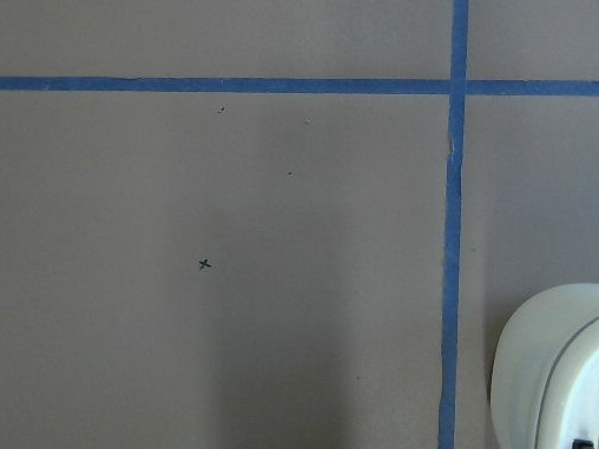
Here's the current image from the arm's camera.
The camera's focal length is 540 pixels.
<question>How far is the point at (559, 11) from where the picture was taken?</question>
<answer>about 350 millimetres</answer>
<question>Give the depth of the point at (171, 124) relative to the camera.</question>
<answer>about 387 millimetres</answer>
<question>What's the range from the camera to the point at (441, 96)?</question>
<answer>about 361 millimetres</answer>
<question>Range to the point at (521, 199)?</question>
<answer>about 354 millimetres</answer>
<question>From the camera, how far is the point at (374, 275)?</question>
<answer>about 368 millimetres</answer>
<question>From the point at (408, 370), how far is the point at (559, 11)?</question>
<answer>about 260 millimetres</answer>
